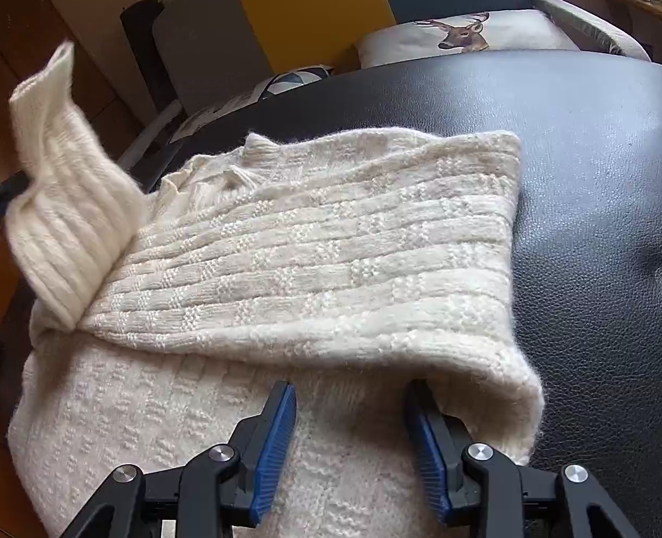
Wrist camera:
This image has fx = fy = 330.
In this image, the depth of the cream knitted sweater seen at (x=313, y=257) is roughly 17.1 cm.
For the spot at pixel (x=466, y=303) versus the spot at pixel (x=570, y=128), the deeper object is the spot at pixel (x=570, y=128).
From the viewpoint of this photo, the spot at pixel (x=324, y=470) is 11.2 cm away.
